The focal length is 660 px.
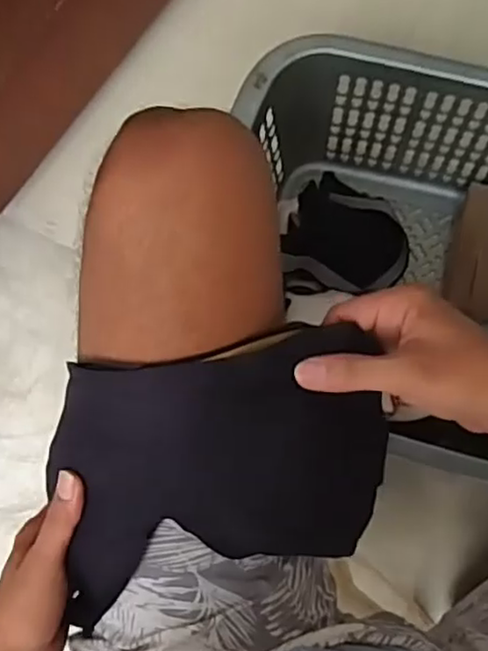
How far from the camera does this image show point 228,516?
1.275 feet

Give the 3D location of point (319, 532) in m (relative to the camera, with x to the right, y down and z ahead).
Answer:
(0.048, 0.134, 0.408)

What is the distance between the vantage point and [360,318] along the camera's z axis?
426 mm

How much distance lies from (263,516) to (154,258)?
16.7 centimetres

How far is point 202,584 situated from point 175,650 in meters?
0.045

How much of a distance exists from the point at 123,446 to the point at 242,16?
1.019 m

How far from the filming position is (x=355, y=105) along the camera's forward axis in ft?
2.800

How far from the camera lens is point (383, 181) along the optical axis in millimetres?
951

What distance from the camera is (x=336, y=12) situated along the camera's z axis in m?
1.199

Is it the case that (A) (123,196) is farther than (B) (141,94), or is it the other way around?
(B) (141,94)

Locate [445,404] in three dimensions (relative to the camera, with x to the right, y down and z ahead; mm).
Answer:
(116, 49, 384)

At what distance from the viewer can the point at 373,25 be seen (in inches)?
46.94

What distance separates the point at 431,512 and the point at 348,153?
483mm

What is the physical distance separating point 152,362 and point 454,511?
587mm

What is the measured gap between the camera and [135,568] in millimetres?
381

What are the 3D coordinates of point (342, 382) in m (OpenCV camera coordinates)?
(0.058, 0.037, 0.397)

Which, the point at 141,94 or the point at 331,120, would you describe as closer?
the point at 331,120

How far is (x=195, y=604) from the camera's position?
383mm

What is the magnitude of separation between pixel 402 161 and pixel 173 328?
62.7 centimetres

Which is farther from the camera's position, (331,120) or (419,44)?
(419,44)

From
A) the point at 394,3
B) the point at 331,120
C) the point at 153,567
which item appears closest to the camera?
the point at 153,567

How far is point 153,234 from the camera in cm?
39.2

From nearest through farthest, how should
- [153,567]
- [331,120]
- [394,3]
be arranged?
[153,567]
[331,120]
[394,3]
